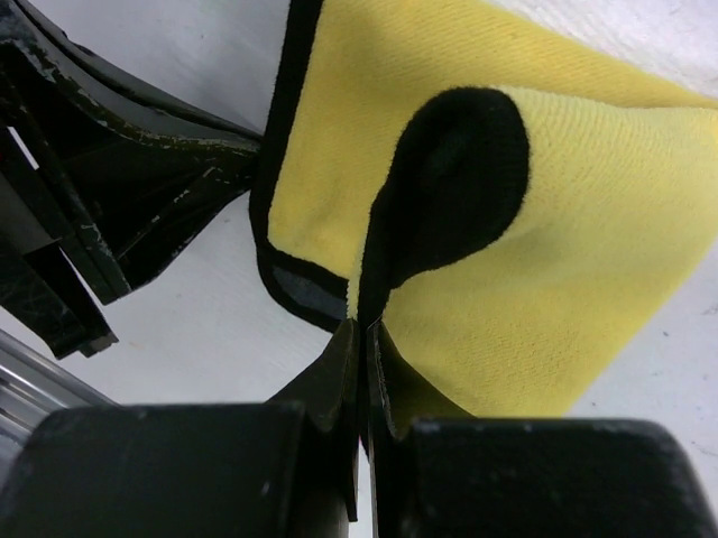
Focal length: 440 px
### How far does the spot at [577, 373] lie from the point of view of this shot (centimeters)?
Maybe 19.9 centimeters.

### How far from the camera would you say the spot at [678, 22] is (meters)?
I'd say 0.149 meters.

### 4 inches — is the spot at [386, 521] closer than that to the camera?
Yes.

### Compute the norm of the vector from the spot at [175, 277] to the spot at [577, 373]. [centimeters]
Estimated: 20.4 centimeters.

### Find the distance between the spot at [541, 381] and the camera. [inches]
7.8 inches or so.

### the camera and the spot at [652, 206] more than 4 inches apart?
Yes.

